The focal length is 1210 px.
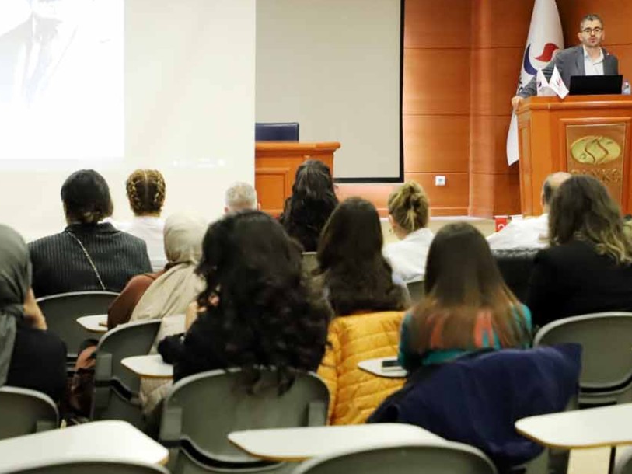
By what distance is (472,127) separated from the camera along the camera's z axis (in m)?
12.8

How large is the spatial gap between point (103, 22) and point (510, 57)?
461 cm

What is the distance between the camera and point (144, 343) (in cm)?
391

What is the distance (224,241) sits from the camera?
3.26m

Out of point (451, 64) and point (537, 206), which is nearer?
point (537, 206)

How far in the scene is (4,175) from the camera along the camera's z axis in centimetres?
975

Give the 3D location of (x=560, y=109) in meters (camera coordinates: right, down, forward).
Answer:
(1.88, -0.98, 9.31)

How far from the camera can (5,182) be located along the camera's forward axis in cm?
977

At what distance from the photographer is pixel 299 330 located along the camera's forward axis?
10.5ft

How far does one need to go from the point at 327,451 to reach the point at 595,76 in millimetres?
7478

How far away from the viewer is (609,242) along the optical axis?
14.6ft

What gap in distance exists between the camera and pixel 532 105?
9439 millimetres

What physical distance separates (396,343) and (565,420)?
0.98m

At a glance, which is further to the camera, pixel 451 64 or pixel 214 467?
pixel 451 64

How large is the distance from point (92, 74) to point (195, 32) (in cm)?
94

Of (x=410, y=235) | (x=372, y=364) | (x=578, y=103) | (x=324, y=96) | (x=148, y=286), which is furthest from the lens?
(x=324, y=96)

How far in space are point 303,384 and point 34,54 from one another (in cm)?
707

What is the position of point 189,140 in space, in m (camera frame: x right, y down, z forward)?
(-1.06, -0.81, 10.15)

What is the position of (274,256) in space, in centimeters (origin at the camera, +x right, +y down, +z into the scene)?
(-11, 5, 326)

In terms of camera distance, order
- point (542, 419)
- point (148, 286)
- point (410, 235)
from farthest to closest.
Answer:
1. point (410, 235)
2. point (148, 286)
3. point (542, 419)

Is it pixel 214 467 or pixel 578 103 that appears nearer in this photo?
pixel 214 467

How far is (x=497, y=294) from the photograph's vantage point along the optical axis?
10.5ft

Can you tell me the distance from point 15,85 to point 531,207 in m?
4.27
